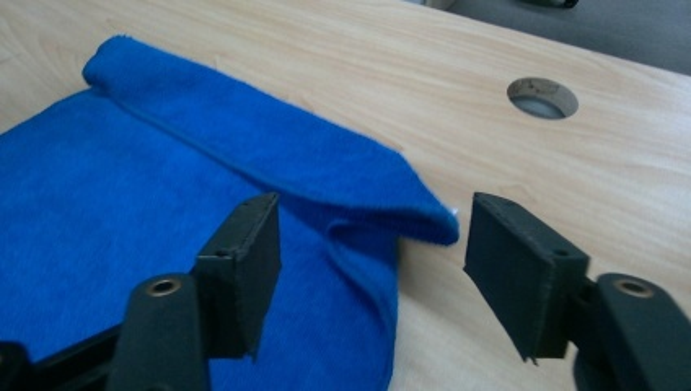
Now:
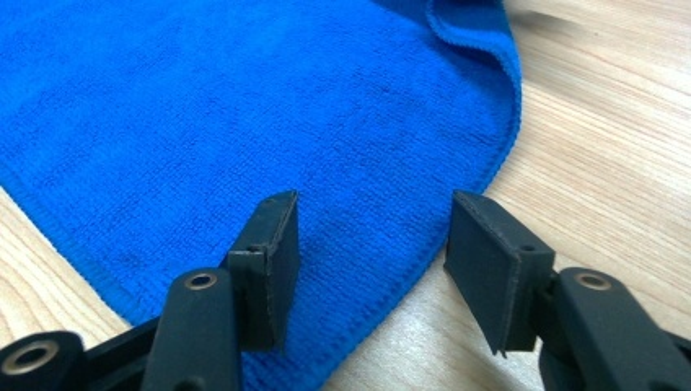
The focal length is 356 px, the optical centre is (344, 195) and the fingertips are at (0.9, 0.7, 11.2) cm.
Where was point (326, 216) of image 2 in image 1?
out of view
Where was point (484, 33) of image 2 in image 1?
[372, 262]
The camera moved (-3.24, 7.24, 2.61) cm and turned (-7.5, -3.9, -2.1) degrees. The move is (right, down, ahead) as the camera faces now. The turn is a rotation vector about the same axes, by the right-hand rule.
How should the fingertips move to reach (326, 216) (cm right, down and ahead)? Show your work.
In image 1: out of view, so can't triangulate
Estimated depth ≈ 10.1 cm
Right of the camera = (x - centre x) * depth / focal length = (326 - 344) * 10.1 / 356 = -0.5 cm
Down from the camera = (y - centre y) * depth / focal length = (216 - 195) * 10.1 / 356 = 0.6 cm
Offset = (right, down, depth) - fingertips = (-0.5, 0.6, 10.1) - (0.9, 0.7, 11.2) = (-1.4, -0.1, -1.1) cm
Between the fingers? yes
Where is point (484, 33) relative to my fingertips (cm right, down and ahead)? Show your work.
In image 1: (372, 262)
Lens distortion: small
With the camera's turn undone = (372, 262) rotated by (7.5, 3.9, 2.1) degrees = (394, 216)
Shift in y = 216 - 33 = 183 px
Pixels from centre = 216 - 195 = 21 px
Depth = (focal length * move down - pixels from centre * move ahead) / shift = (356 * 7.24 - 21 * 2.61) / 183 = (2577.44 - 54.81) / 183 = 2522.63 / 183 = 13.8 cm
Right of the camera = (x - centre x) * depth / focal length = (484 - 344) * 13.8 / 356 = 5.4 cm
Down from the camera = (y - centre y) * depth / focal length = (33 - 195) * 13.8 / 356 = -6.3 cm
Offset = (right, down, depth) - fingertips = (5.4, -6.3, 13.8) - (0.9, 0.7, 11.2) = (4.5, -7.0, 2.6) cm
Between the fingers? no
